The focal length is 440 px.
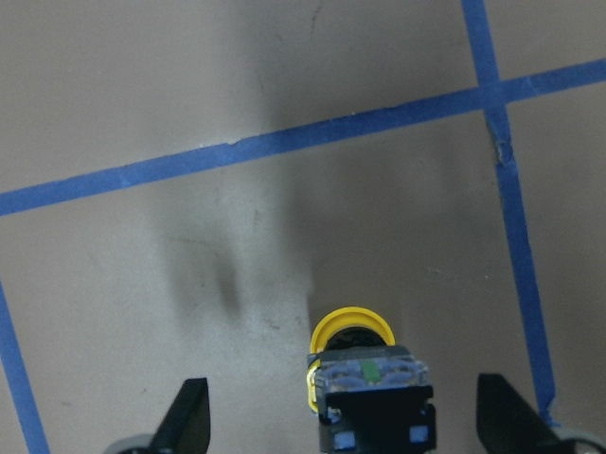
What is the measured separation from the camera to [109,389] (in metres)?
0.207

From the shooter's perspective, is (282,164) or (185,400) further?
(282,164)

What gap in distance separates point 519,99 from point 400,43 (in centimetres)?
6.0

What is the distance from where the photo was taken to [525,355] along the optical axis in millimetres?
209

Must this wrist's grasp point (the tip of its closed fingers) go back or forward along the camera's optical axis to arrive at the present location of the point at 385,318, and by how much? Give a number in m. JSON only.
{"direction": "forward", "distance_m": 0.046}

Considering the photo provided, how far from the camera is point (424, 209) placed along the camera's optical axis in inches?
7.98

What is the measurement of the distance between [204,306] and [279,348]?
41mm

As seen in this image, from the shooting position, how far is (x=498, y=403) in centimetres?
12.8

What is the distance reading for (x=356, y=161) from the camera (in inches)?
7.88

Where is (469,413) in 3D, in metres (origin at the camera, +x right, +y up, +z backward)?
(0.079, -0.089, -0.211)

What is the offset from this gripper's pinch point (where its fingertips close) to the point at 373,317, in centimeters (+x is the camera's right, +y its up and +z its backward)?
(1.9, 1.7, -4.0)

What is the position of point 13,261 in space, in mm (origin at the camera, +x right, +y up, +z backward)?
(-134, -15, -201)

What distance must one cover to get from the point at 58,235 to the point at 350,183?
136 millimetres

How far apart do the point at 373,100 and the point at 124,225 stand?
0.126 m

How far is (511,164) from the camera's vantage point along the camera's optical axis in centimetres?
20.2

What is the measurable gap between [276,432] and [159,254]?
0.333 ft

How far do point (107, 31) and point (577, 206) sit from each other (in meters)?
0.227

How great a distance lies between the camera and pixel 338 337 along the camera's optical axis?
7.26 inches

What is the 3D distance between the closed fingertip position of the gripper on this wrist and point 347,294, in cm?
5.3

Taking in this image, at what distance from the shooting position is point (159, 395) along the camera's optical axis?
0.681 ft

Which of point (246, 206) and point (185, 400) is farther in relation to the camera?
point (246, 206)

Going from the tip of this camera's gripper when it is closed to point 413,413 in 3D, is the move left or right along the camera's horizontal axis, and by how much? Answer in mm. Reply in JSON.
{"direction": "right", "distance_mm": 20}

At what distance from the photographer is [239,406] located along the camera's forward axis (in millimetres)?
209

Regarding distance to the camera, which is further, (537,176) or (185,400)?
(537,176)

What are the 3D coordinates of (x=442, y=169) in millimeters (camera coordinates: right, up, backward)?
(63, 27, -201)
